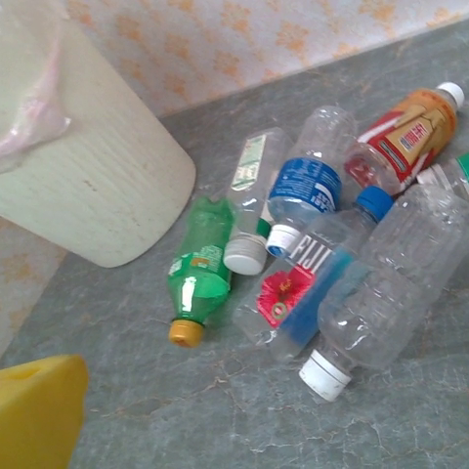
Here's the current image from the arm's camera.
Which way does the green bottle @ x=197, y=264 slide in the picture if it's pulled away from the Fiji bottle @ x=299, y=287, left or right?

left

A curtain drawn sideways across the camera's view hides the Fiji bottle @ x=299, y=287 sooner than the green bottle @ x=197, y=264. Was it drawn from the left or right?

right

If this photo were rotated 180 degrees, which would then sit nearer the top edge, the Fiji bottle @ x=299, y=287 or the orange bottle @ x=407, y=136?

the Fiji bottle

